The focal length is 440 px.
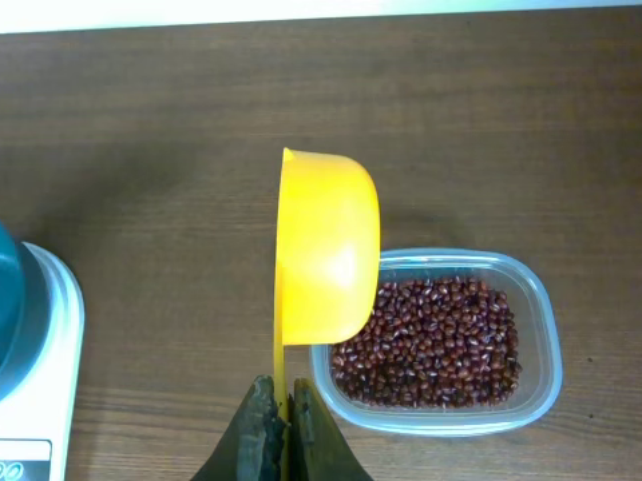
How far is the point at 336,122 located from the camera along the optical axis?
433 millimetres

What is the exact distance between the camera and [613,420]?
349 mm

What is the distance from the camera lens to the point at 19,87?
1.462ft

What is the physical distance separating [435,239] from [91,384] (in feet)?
1.054

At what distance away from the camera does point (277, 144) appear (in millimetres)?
425

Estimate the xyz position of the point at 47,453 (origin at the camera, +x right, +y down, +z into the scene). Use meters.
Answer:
(-0.210, 0.164, 0.316)

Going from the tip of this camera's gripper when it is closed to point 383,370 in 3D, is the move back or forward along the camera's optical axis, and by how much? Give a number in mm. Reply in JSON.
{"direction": "forward", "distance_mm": 228}

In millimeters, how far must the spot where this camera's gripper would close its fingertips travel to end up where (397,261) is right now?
227

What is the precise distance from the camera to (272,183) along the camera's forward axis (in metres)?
0.411

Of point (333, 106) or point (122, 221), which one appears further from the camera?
point (333, 106)

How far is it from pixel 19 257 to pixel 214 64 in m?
0.281

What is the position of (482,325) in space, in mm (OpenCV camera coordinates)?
(115, 61, 320)

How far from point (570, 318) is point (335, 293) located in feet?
1.122

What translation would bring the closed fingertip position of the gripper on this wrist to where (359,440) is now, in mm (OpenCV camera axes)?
(36, 122, 247)

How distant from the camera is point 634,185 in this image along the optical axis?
41.3 cm

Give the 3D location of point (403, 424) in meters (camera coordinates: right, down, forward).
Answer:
(0.051, 0.115, 0.275)

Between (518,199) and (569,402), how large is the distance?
0.570 feet

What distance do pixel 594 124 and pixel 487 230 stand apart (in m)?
0.157

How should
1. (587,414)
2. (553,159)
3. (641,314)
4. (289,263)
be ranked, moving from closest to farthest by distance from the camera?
(289,263), (587,414), (641,314), (553,159)

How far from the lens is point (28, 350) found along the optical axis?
289 mm

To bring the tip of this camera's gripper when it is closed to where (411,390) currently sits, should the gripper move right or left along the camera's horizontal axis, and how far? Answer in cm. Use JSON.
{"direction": "right", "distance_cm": 6.9}

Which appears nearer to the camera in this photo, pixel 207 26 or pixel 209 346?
pixel 209 346

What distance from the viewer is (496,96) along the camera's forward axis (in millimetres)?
443

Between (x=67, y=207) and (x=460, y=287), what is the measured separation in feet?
1.187

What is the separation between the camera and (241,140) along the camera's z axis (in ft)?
1.396

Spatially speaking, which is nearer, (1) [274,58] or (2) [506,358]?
(2) [506,358]

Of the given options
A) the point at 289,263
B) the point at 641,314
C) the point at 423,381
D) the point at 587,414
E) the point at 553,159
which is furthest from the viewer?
the point at 553,159
